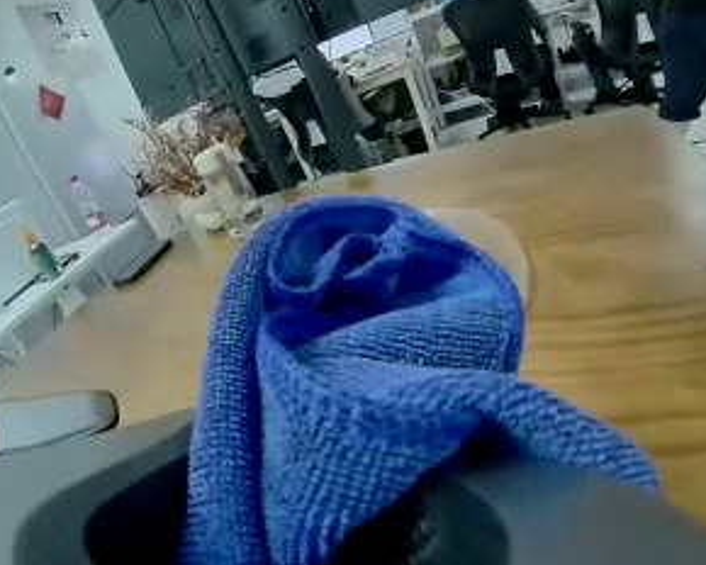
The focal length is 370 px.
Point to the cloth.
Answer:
(349, 342)

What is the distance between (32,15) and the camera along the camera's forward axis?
1.283 m

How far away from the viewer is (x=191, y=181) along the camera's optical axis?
0.609 m

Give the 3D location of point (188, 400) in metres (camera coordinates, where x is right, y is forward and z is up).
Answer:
(-0.151, 0.322, -0.116)

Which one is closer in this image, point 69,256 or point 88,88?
point 69,256

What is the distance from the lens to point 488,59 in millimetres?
1933

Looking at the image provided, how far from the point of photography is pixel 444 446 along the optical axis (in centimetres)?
7.6

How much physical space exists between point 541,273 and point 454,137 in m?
2.617

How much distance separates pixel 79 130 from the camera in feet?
4.431

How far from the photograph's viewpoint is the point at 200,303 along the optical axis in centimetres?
47.0

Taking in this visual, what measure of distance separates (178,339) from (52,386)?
223 mm

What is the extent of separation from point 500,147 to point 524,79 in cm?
190.8

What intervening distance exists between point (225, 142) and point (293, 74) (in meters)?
1.355

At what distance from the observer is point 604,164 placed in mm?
390

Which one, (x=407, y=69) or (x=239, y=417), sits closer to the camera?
(x=239, y=417)

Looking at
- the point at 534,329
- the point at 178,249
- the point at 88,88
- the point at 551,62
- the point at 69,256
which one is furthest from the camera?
the point at 551,62

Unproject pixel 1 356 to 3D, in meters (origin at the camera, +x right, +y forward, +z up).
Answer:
(-1.551, 1.205, -0.402)

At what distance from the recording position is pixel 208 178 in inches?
21.32
